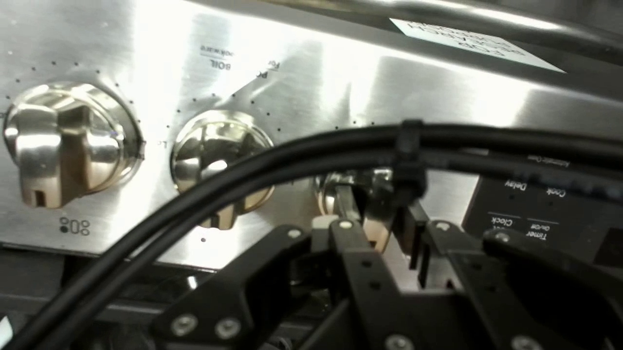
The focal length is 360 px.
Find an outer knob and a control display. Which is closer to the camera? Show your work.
Outer knob: pixel (67, 141), depth ≈ 14.3 cm
Control display: pixel (530, 214), depth ≈ 20.6 cm
Compare the depths: 14.3 < 20.6
Closer: outer knob
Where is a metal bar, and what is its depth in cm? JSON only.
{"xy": [486, 14], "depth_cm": 26.6}
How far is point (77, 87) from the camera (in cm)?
15.4
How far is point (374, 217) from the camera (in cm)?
15.9
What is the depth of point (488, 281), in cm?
9.4
